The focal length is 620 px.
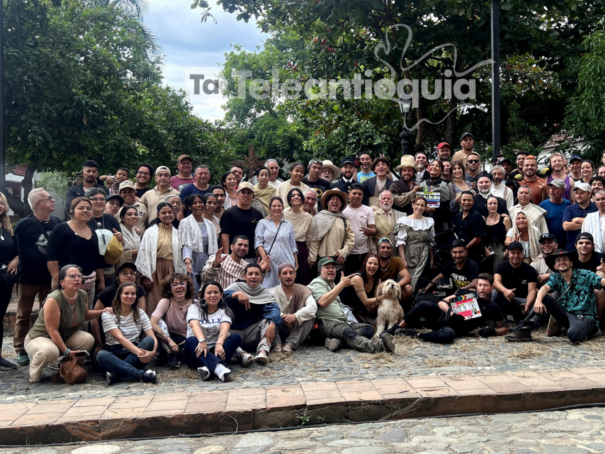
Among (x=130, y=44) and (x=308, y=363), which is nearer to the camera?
(x=308, y=363)

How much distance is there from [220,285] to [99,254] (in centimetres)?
140

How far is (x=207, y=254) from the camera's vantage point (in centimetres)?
787

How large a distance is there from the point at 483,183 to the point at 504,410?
4.51 meters

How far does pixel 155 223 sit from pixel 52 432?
3401mm

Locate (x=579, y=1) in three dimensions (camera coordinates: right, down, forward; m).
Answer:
(5.51, -4.49, 12.15)

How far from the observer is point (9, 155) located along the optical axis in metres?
15.4

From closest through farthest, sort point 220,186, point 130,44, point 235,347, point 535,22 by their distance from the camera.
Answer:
1. point 235,347
2. point 220,186
3. point 535,22
4. point 130,44

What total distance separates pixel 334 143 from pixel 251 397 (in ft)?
35.2

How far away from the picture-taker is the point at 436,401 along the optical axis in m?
5.04

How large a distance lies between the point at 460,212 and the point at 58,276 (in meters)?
5.13

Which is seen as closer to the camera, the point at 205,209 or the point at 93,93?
the point at 205,209

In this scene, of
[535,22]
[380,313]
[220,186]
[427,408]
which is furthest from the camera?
[535,22]

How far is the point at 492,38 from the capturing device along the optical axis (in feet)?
31.7

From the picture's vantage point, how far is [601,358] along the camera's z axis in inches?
252

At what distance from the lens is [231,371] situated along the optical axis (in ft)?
20.8

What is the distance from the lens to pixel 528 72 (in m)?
16.6

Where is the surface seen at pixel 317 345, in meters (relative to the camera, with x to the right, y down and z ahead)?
(0.19, 1.42, 7.46)

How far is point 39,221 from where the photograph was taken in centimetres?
689

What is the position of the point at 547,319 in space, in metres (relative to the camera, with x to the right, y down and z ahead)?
(3.26, 1.23, 8.15)

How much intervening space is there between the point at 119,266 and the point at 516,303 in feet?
16.3

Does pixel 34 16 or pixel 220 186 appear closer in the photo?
pixel 220 186

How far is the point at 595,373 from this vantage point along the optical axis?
5630 millimetres
